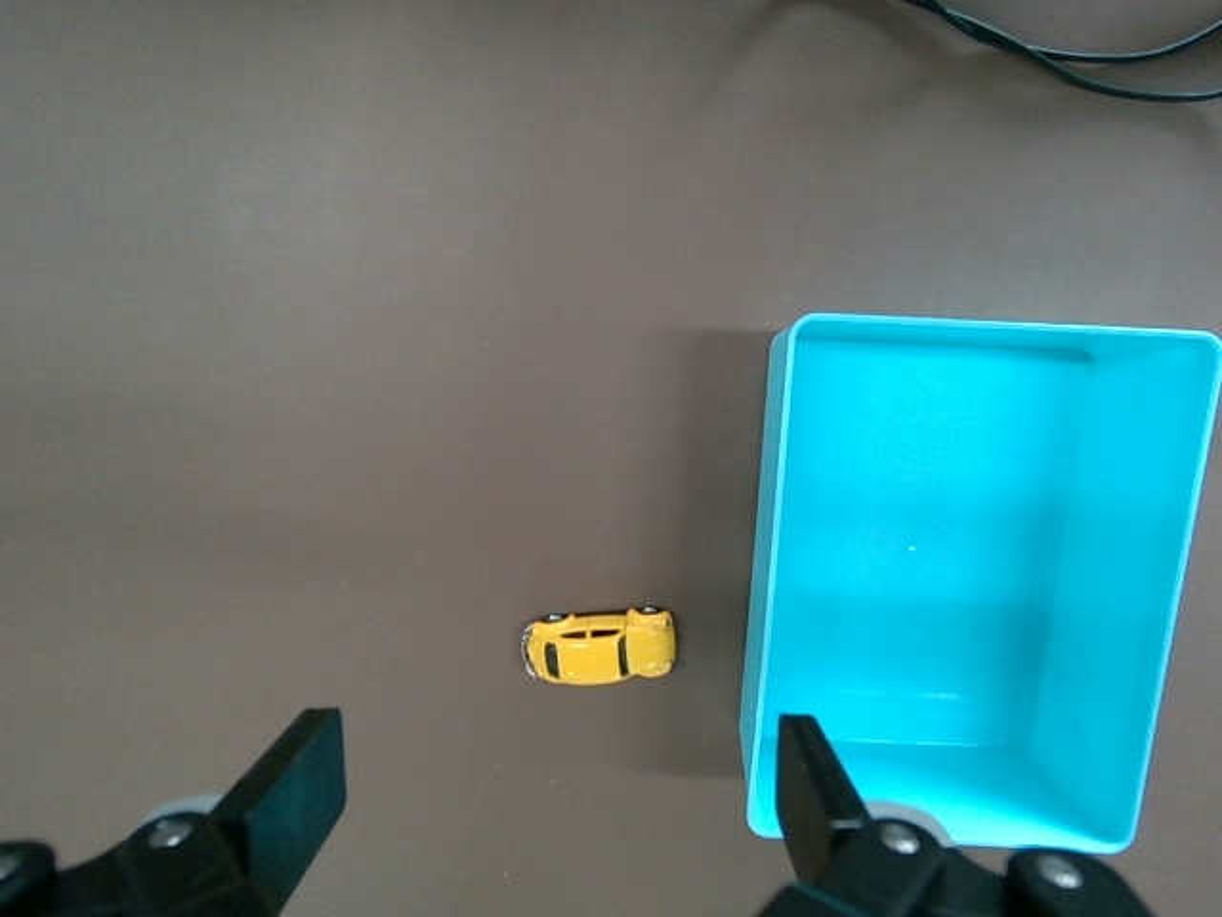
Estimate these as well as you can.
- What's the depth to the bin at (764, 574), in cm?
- 44.0 cm
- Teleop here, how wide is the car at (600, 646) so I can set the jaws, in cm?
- 5.0 cm
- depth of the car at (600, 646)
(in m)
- 0.506 m
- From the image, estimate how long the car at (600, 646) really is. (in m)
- 0.108 m
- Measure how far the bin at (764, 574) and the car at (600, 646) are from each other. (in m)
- 0.133 m
